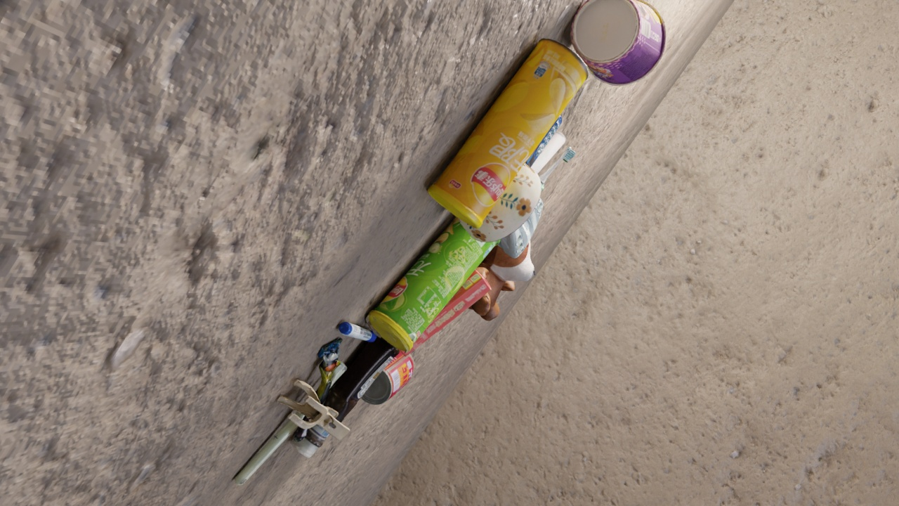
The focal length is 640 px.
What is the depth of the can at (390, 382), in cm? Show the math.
Opposite edges: (363, 401), (412, 355)
Actual size across the line of sight ~ 10.6 cm
Size in pixels = sqrt((412 - 363)**2 + (401 - 355)**2) = 67 px
Distance from the camera = focal length * actual size / size in pixels = 640 * 10.6 / 67 = 101.3 cm
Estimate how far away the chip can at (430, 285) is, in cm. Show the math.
Opposite edges: (469, 233), (383, 339)
Actual size across the line of sight ~ 18.4 cm
Size in pixels = sqrt((469 - 383)**2 + (339 - 233)**2) = 136 px
Distance from the camera = focal length * actual size / size in pixels = 640 * 18.4 / 136 = 86.6 cm
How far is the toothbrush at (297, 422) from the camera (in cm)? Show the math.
Opposite edges: (342, 363), (234, 482)
Actual size across the line of sight ~ 20.3 cm
Size in pixels = sqrt((342 - 234)**2 + (482 - 363)**2) = 161 px
Distance from the camera = focal length * actual size / size in pixels = 640 * 20.3 / 161 = 80.7 cm
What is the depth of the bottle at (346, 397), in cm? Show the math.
Opposite edges: (385, 341), (296, 448)
Actual size across the line of sight ~ 19.7 cm
Size in pixels = sqrt((385 - 296)**2 + (448 - 341)**2) = 139 px
Distance from the camera = focal length * actual size / size in pixels = 640 * 19.7 / 139 = 90.7 cm
